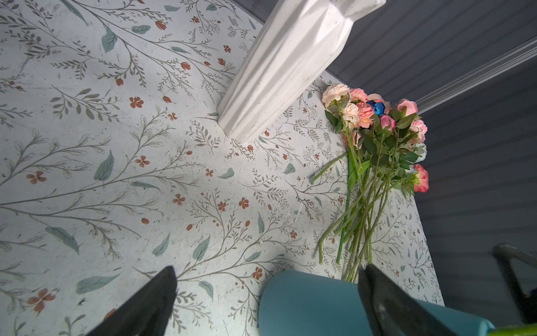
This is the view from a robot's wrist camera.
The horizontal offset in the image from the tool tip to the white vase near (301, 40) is 3.3 cm right.
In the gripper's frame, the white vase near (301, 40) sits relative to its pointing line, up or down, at 10.9 cm up.
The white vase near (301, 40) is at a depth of 17.6 cm.
